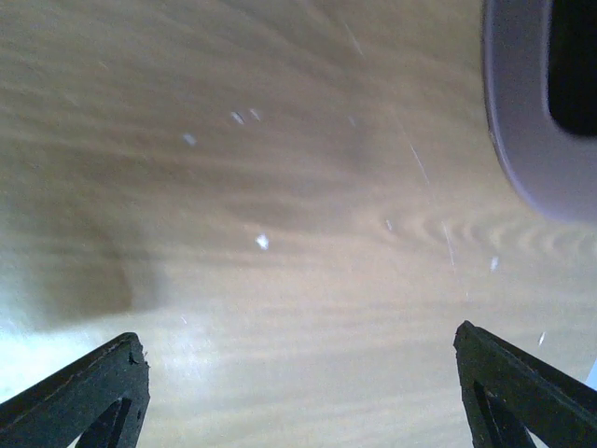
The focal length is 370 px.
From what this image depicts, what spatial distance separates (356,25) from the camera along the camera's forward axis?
110mm

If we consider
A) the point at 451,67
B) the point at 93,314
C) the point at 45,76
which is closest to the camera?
the point at 45,76

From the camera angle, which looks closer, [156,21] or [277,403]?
[156,21]

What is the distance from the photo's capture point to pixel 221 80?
0.323ft

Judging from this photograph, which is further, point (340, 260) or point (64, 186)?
point (340, 260)

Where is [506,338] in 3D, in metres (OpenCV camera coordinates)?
(0.117, 0.064, 0.204)

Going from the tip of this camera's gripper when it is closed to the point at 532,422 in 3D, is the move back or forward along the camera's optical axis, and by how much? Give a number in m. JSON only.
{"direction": "back", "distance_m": 0.032}

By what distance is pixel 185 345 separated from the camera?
118mm

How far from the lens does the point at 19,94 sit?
81 millimetres

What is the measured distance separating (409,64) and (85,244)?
114 millimetres

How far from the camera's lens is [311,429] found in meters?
0.156

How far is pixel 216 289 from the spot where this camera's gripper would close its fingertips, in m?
0.036

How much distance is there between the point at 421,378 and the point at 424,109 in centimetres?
12.8

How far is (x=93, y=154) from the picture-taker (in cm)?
9.1

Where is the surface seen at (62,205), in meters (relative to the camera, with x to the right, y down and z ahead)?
(-0.060, -0.005, 0.091)

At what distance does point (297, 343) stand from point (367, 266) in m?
0.040

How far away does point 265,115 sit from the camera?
106 millimetres

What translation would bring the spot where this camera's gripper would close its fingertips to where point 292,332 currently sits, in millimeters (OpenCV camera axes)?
(-3, 7, 40)

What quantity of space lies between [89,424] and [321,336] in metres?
0.087

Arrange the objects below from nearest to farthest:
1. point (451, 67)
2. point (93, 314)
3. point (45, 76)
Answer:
point (45, 76) < point (93, 314) < point (451, 67)

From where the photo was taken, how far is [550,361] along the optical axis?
23.7cm

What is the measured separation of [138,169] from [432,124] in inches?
4.01

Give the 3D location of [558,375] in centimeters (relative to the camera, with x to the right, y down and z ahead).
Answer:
(4.6, 2.7, 6.4)

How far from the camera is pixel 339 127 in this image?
11.8 centimetres

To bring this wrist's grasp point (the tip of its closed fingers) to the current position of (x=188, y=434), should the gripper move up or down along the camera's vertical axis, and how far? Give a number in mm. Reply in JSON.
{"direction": "down", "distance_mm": 42}

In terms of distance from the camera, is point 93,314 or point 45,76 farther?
point 93,314
